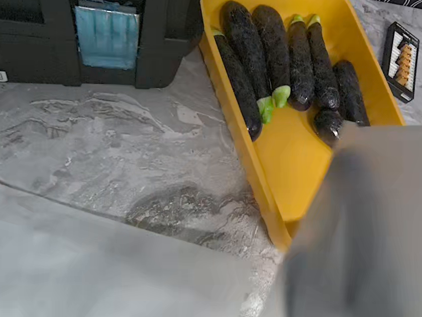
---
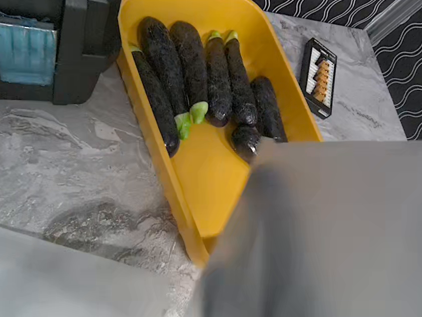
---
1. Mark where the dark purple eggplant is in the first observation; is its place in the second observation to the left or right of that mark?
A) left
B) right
A)
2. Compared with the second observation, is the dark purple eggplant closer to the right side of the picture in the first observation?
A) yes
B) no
A)
